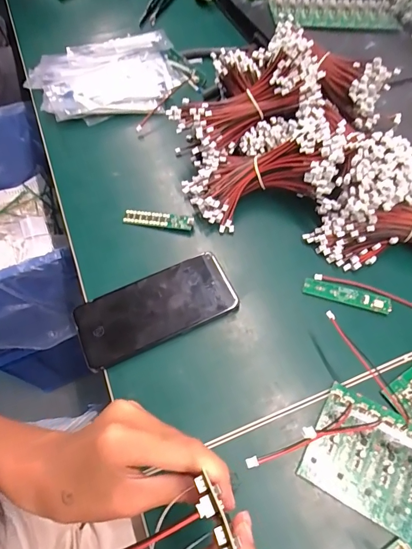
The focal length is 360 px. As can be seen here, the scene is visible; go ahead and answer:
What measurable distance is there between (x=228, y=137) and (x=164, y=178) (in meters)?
0.092

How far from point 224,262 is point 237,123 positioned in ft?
0.525

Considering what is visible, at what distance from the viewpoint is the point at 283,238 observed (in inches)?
15.87

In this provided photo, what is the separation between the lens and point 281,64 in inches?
15.37

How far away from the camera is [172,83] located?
52.3 cm

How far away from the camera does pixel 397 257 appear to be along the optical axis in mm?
383

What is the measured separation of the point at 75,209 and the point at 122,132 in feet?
0.446

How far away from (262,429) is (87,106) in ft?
1.453

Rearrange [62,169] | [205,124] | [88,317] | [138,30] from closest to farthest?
[88,317] < [205,124] < [62,169] < [138,30]

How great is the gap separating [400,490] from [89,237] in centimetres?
37.7

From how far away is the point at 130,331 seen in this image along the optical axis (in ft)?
1.152

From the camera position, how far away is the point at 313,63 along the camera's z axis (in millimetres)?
419

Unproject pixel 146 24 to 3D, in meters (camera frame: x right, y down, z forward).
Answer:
(-0.098, -0.411, 0.598)

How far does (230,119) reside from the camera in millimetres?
410

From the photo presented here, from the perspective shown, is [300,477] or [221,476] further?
[300,477]

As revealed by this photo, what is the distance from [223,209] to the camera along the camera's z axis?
40.3 centimetres

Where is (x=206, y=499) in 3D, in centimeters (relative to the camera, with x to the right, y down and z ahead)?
(0.0, 10.7, 17.4)

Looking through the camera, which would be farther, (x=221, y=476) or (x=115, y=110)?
(x=115, y=110)

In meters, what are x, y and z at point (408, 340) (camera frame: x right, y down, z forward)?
(0.191, 0.062, 0.344)

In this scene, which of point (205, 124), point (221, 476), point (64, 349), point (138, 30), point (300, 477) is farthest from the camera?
point (64, 349)

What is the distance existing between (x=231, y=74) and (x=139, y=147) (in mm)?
147

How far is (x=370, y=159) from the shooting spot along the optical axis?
0.358 m

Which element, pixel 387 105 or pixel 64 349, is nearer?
pixel 387 105
